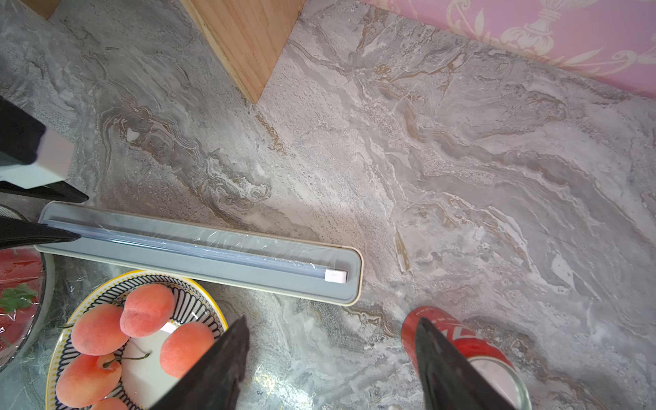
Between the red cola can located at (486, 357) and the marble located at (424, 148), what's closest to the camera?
The red cola can
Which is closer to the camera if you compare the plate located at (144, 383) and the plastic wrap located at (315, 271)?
The plastic wrap
